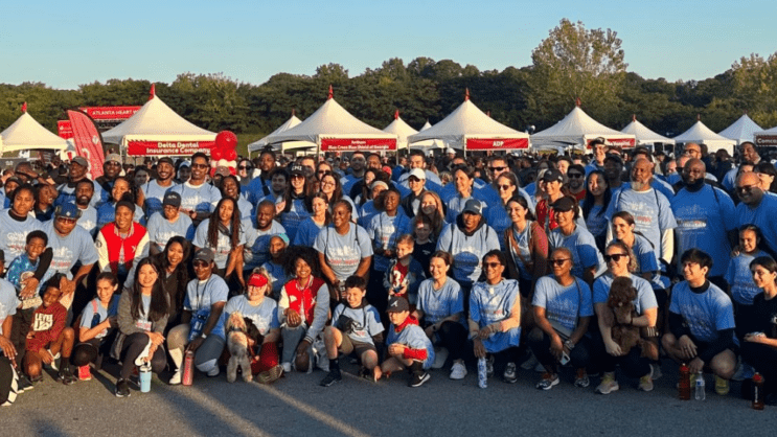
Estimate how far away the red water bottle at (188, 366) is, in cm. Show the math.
Edges: (190, 350), (186, 386)
Physical size ≈ 28.5 cm
Size in the image = √((190 − 186)² + (386 − 350)²) = 36 px
Focal length ≈ 880 px
Depth = focal length × physical size / size in the image = 880 × 28.5 / 36 = 696.7 cm
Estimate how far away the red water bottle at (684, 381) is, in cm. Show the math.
Edges: (684, 363), (684, 400)
Physical size ≈ 26.7 cm
Size in the image = 400 − 363 = 37 px
Depth = focal length × physical size / size in the image = 880 × 26.7 / 37 = 635.0 cm
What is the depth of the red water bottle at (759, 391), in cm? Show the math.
Edges: (757, 372), (757, 409)
Physical size ≈ 26.2 cm
Size in the image = 409 − 372 = 37 px
Depth = focal length × physical size / size in the image = 880 × 26.2 / 37 = 623.1 cm
